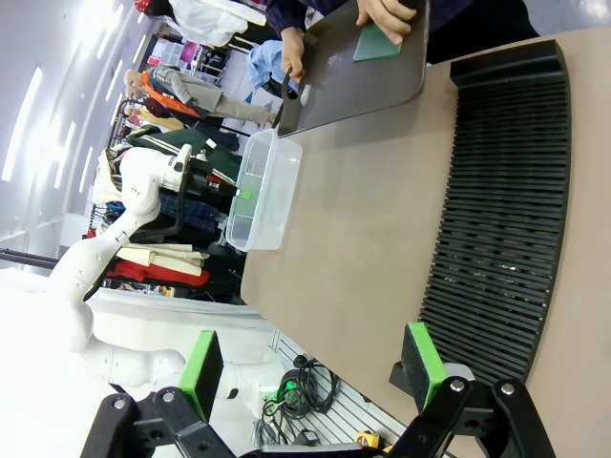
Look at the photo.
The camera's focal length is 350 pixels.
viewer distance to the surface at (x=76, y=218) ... 535.0 centimeters
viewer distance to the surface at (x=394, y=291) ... 54.3 centimeters
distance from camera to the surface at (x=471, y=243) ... 41.3 centimeters
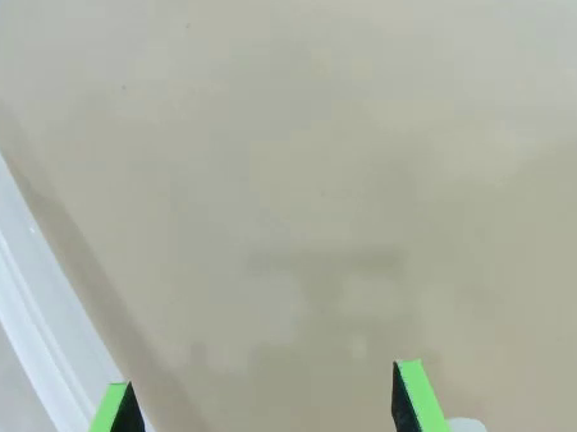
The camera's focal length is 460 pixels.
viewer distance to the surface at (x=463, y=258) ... 24.4 centimeters
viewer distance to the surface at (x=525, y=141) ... 25.4 centimeters
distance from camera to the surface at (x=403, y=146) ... 25.8 centimeters
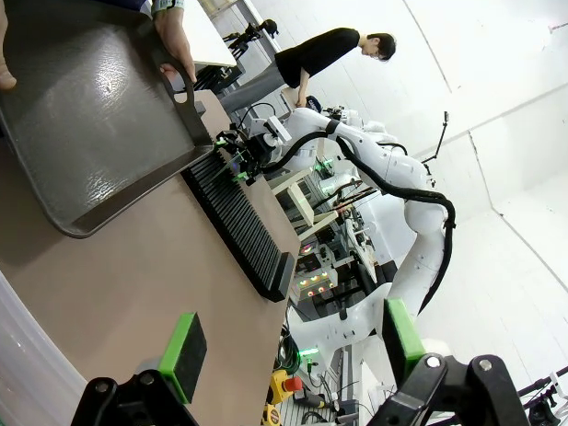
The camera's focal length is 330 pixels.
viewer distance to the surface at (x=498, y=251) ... 356.7 centimeters
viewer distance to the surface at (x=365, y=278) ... 264.3 centimeters
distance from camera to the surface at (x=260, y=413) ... 52.7 centimeters
